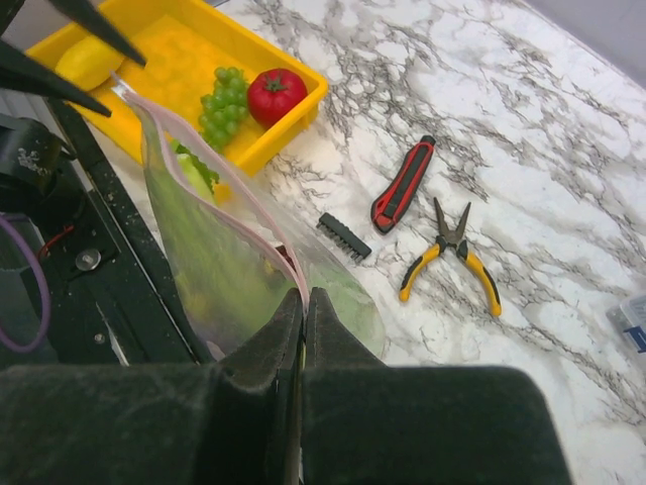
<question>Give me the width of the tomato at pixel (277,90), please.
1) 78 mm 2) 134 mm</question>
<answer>1</answer>
